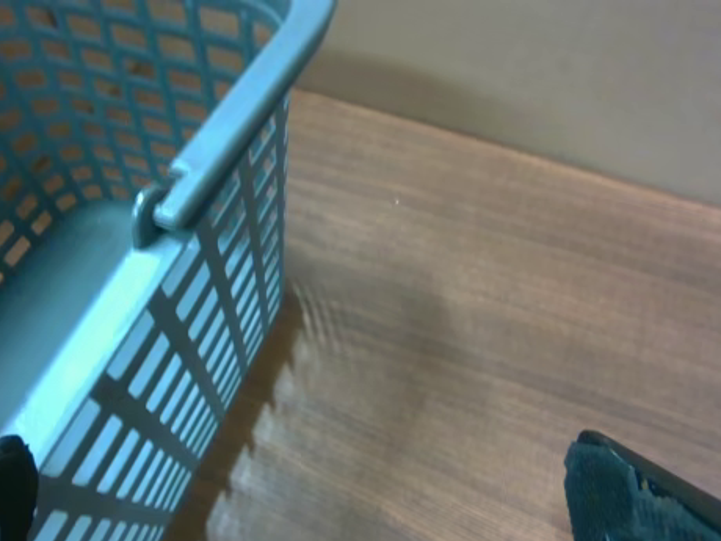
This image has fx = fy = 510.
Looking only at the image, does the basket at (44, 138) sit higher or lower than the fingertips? higher
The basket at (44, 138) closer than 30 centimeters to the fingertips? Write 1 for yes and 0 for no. 0
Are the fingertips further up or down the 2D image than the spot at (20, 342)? down
